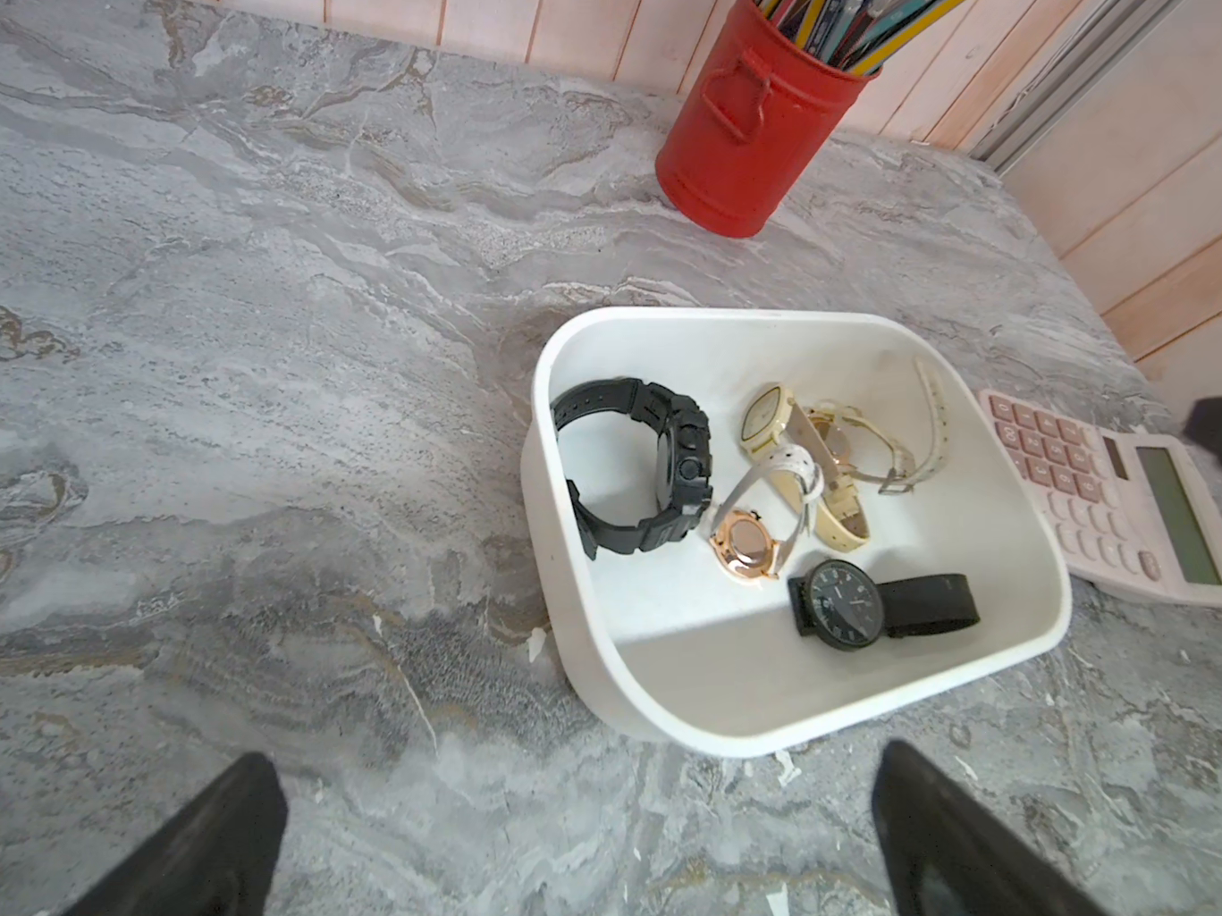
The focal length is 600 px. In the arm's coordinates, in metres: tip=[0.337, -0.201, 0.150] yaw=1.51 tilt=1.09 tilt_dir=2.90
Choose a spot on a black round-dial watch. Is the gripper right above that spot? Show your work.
Black round-dial watch: at (851, 609)
Where the gripper would land: (444, 819)
Error right in the image ≈ 0.178 m
Error up in the image ≈ 0.082 m
Image right, in the arm's axes = (cos(yaw), sin(yaw)) = (cos(1.51), sin(1.51)) = (0.061, 0.998)
Image up, in the arm's axes = (-sin(yaw), cos(yaw)) = (-0.998, 0.061)
Move = error right × image right + error up × image up = 0.178 × (0.061, 0.998) + 0.082 × (-0.998, 0.061) = (-0.071, 0.183) m
Target = tip + move = (0.337, -0.201) + (-0.071, 0.183) = (0.266, -0.018) m
Distance to move = √((-0.071)² + 0.183²) = 0.196 m
Lined up (within 0.02 m)? 0.196 ≥ 0.02, so no
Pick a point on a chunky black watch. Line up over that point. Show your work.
Chunky black watch: at (630, 396)
Where the gripper would land: (444, 819)
Error right in the image ≈ 0.062 m
Error up in the image ≈ 0.159 m
Image right, in the arm's axes = (cos(yaw), sin(yaw)) = (cos(1.51), sin(1.51)) = (0.061, 0.998)
Image up, in the arm's axes = (-sin(yaw), cos(yaw)) = (-0.998, 0.061)
Move = error right × image right + error up × image up = 0.062 × (0.061, 0.998) + 0.159 × (-0.998, 0.061) = (-0.155, 0.072) m
Target = tip + move = (0.337, -0.201) + (-0.155, 0.072) = (0.182, -0.129) m
Distance to move = √((-0.155)² + 0.072²) = 0.171 m
Lined up to begin with (within 0.02 m)? 0.171 ≥ 0.02, so no
